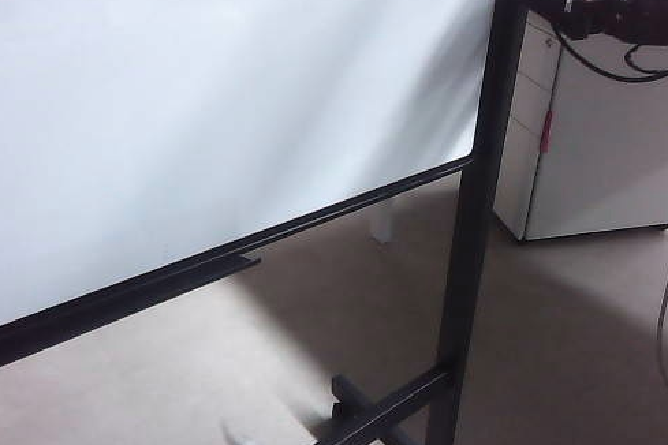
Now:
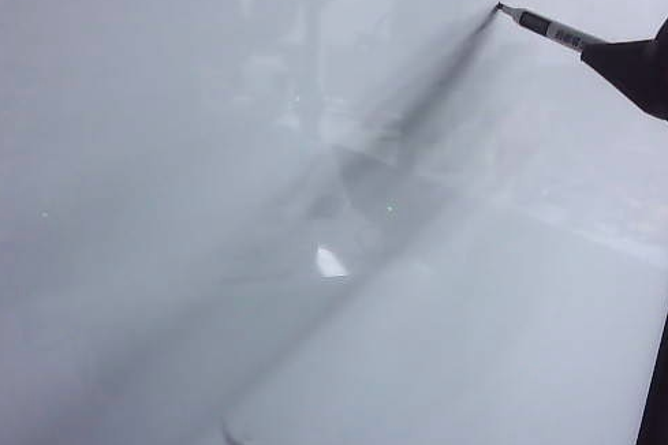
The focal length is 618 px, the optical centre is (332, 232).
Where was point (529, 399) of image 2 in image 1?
[354, 85]
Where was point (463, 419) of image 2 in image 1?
[278, 116]
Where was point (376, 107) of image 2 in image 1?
out of view
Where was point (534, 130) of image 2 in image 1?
out of view
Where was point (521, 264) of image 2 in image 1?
out of view
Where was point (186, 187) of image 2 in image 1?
out of view
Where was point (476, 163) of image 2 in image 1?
out of view
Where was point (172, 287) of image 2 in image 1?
out of view
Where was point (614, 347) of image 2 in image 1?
[444, 13]
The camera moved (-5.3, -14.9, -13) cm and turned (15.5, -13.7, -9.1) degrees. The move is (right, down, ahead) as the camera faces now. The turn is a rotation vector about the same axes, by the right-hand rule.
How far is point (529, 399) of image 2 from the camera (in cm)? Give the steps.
Same point in image 1: (354, 85)
Lens distortion: small
Without the rotation = (354, 85) rotated by (-15.5, 13.7, 9.1) degrees = (514, 270)
Shift in y = 270 - 399 = -129 px
Pixels from centre = 270 - 232 = 38 px
Depth = (focal length * move down - pixels from centre * move ahead) / shift = (618 * (-14.9) - 38 * (-13)) / (-129) = (-9208.2 - (-494)) / (-129) = -8714.2 / (-129) = 67.6 cm
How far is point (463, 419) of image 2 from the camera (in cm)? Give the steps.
Same point in image 1: (278, 116)
Lens distortion: small
Without the rotation = (278, 116) rotated by (-15.5, 13.7, 9.1) degrees = (432, 289)
Shift in y = 289 - 419 = -130 px
Pixels from centre = 289 - 232 = 57 px
Depth = (focal length * move down - pixels from centre * move ahead) / shift = (618 * (-14.9) - 57 * (-13)) / (-130) = (-9208.2 - (-741)) / (-130) = -8467.2 / (-130) = 65.1 cm
